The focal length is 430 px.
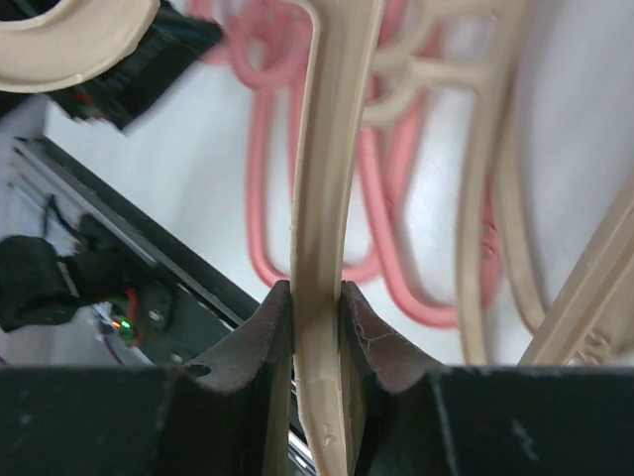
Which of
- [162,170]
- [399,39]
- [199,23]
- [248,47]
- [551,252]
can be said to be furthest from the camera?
[162,170]

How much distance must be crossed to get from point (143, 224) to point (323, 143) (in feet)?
1.453

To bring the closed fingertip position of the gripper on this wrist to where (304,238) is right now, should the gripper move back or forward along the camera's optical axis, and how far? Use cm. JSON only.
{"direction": "back", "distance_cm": 3.8}

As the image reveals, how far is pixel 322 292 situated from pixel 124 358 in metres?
0.508

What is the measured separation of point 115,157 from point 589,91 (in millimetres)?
481

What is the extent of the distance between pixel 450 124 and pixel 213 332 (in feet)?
1.007

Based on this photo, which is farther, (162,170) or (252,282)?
(162,170)

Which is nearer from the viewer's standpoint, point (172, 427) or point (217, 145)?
point (172, 427)

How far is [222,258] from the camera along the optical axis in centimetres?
43.1

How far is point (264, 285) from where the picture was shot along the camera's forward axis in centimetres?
40.4

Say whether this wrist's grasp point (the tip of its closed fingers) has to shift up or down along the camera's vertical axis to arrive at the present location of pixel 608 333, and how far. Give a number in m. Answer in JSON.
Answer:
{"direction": "down", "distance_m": 0.039}

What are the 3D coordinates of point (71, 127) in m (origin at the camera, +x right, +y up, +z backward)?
(-0.319, 0.144, -0.557)

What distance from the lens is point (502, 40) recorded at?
253 mm

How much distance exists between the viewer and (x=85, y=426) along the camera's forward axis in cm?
3.2

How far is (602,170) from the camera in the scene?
248 mm

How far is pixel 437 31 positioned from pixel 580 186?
132 millimetres

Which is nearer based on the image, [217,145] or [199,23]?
[199,23]

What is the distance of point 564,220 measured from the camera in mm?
262

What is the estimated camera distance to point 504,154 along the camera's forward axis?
10.38 inches

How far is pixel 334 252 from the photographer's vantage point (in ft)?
0.378

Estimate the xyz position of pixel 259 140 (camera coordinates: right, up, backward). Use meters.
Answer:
(-0.052, 0.087, -0.385)

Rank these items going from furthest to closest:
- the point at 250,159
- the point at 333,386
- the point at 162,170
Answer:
1. the point at 162,170
2. the point at 250,159
3. the point at 333,386

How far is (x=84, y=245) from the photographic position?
546mm

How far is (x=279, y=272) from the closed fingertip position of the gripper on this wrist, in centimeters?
24.5

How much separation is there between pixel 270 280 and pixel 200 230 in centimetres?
10.4

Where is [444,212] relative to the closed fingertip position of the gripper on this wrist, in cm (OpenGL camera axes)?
(9.1, 3.5, -15.4)

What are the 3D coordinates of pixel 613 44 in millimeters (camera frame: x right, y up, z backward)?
(168, 110, -239)
